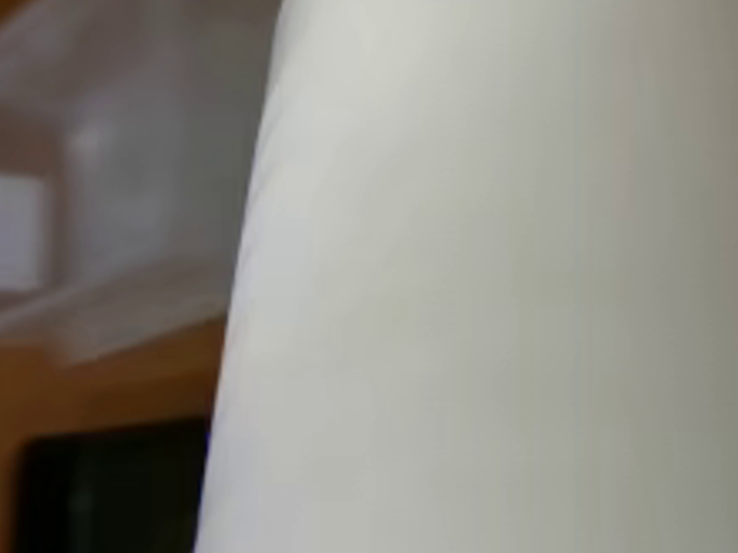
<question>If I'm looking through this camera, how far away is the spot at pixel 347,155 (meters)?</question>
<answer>0.082 m</answer>
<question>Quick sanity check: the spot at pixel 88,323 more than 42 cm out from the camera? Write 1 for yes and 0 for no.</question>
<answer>1</answer>
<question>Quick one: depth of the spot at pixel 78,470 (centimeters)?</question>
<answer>79.7 cm</answer>
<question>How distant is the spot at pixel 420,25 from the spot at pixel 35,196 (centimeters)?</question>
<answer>78.6 cm</answer>
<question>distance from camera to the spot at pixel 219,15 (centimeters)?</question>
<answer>57.8 cm</answer>
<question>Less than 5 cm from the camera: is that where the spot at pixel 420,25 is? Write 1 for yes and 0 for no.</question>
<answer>0</answer>
